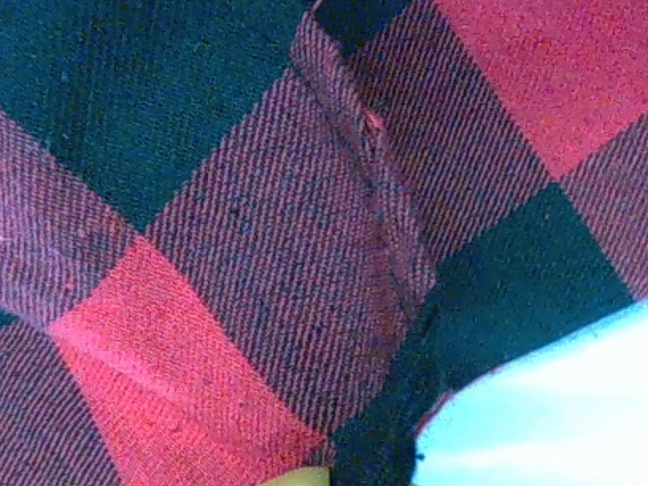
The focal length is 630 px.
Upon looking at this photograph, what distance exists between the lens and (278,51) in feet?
0.34

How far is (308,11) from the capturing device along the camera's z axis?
4.01 inches

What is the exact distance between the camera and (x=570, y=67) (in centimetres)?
10.2

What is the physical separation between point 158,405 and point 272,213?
0.05 meters

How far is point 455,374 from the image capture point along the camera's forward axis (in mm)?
116

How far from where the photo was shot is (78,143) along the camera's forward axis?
105mm

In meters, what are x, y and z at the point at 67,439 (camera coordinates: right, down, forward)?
(-0.052, 0.040, 0.124)

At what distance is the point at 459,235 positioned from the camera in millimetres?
110

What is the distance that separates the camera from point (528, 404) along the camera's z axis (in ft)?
0.43

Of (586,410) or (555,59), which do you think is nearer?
(555,59)

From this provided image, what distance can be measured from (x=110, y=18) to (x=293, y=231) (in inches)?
1.75

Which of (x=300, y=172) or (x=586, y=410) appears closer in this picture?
(x=300, y=172)

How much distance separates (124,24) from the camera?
102 mm

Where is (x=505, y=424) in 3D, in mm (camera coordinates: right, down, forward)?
(40, 40, 134)

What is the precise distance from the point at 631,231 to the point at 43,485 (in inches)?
4.82

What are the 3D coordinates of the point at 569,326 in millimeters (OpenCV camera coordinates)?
(44, 15, 110)

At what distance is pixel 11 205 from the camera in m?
0.11

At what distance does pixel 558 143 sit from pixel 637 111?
0.01 m

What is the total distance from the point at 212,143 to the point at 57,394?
63mm

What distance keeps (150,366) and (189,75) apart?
5.2 centimetres

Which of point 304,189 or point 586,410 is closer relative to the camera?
point 304,189
